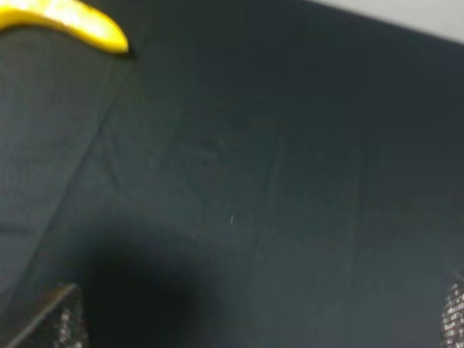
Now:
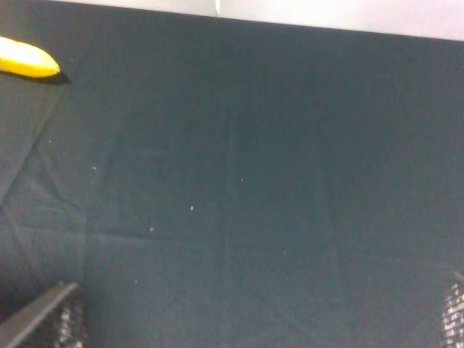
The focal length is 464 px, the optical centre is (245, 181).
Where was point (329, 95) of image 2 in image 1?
[385, 109]
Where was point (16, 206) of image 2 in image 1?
[81, 191]
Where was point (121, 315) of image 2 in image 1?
[159, 310]
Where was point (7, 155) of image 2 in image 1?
[75, 135]
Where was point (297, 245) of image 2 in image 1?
[316, 272]
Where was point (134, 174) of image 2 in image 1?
[185, 173]
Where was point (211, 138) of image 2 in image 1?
[259, 144]
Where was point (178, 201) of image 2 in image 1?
[219, 208]
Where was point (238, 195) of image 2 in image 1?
[273, 211]
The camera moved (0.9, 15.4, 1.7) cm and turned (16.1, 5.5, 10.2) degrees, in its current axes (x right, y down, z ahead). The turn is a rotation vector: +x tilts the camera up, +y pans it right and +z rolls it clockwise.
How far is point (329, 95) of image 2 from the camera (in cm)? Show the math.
In image 1: (385, 109)
Lens distortion: small
Corrected for the turn = (385, 109) rotated by (-16.1, -5.5, -10.2) degrees = (333, 221)
Disparity in y = 221 - 95 = 126 px
Pixels from centre = 221 - 181 = 40 px
Depth = (focal length * move down - pixels from centre * move ahead) / disparity = (464 * 15.4 - 40 * 1.7) / 126 = (7145.6 - 68) / 126 = 7077.6 / 126 = 56.2 cm
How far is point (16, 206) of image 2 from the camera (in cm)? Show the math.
In image 1: (81, 191)
Lens distortion: small
Corrected for the turn = (81, 191) rotated by (-16.1, -5.5, -10.2) degrees = (35, 365)
Disparity in y = 365 - 206 = 159 px
Pixels from centre = 365 - 181 = 184 px
Depth = (focal length * move down - pixels from centre * move ahead) / disparity = (464 * 15.4 - 184 * 1.7) / 159 = (7145.6 - 312.8) / 159 = 6832.8 / 159 = 43.0 cm
